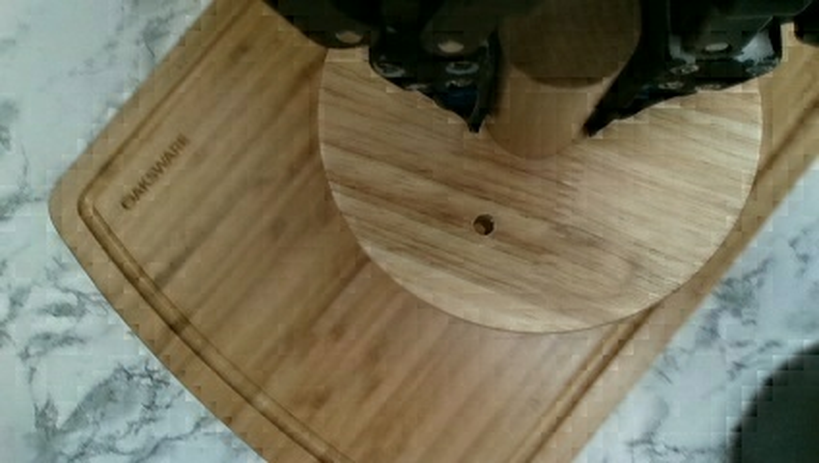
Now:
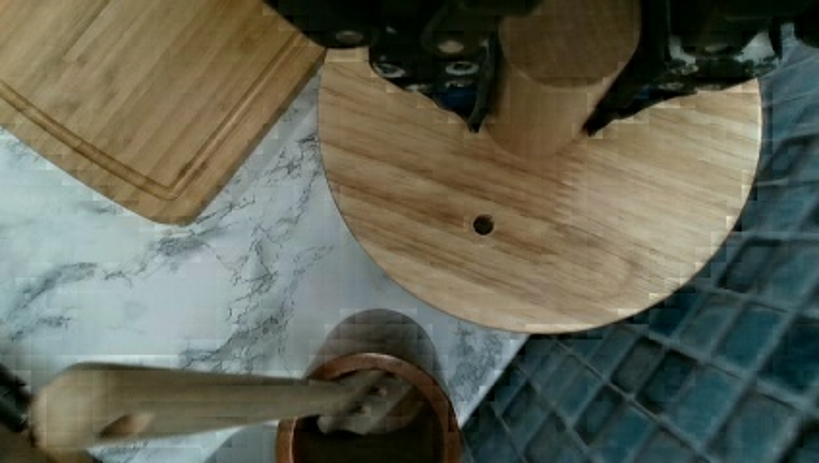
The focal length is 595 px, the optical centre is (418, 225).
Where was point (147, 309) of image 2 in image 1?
out of view
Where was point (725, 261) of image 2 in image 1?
out of view
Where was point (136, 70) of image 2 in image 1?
[410, 348]
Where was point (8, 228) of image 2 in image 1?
out of view
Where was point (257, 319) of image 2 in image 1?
out of view
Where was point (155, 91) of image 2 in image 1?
[437, 380]
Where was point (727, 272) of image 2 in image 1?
out of view
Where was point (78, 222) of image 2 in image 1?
out of view
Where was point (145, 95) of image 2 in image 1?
[423, 385]
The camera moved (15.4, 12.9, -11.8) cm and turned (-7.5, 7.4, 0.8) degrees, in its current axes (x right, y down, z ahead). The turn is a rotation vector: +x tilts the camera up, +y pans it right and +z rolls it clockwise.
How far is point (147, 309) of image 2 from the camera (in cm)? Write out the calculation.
In image 1: out of view, so can't triangulate
Depth ~ 42.9 cm
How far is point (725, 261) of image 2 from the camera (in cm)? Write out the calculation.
In image 1: out of view, so can't triangulate
Depth ~ 30.6 cm
